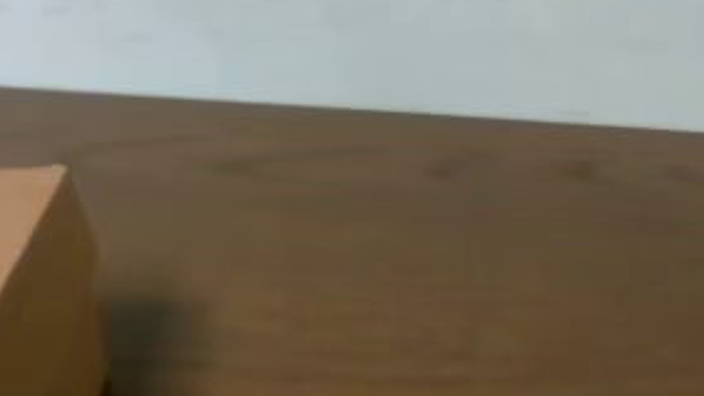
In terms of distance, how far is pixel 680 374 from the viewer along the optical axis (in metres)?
0.354

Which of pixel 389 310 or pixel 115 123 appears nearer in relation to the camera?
pixel 389 310

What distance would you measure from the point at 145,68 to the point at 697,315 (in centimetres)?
43.7

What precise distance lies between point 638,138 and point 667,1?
102mm

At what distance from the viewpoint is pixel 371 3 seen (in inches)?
23.26

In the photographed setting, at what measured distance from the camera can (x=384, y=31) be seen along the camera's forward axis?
1.962 ft

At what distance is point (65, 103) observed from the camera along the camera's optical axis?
2.059ft

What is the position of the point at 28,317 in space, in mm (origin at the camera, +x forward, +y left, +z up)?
(267, 97, -37)

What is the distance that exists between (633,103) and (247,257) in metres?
0.324

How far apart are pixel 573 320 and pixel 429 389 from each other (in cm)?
9.0

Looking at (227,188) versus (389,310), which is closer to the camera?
(389,310)

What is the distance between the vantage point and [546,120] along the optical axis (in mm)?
612

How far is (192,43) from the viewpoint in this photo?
623 millimetres

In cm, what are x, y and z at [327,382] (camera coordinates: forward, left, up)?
(35.8, 1.0, -8.1)

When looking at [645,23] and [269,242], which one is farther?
[645,23]

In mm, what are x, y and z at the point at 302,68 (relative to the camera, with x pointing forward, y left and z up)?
(621, 34, 96)

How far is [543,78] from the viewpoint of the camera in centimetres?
59.7

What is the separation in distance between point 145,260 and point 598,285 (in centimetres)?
23.9

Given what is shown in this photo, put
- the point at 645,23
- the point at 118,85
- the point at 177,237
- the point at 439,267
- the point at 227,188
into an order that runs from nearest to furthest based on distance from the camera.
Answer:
the point at 439,267, the point at 177,237, the point at 227,188, the point at 645,23, the point at 118,85

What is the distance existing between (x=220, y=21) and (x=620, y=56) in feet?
0.962

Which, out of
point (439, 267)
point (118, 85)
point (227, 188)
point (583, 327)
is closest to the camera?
point (583, 327)

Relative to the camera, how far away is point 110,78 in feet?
2.117

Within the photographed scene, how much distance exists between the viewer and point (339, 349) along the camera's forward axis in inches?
14.84
